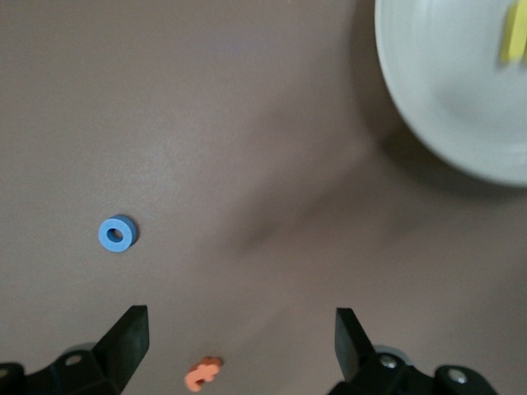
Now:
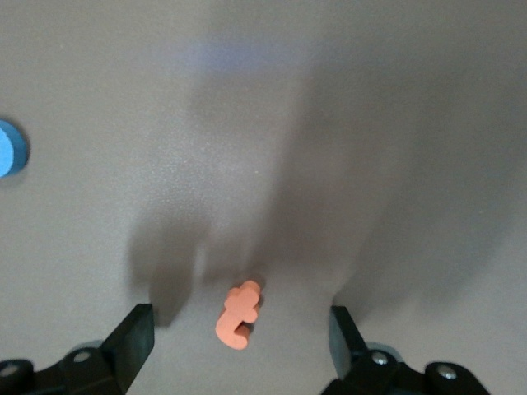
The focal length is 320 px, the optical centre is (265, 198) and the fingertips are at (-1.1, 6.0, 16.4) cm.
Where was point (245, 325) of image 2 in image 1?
[203, 381]
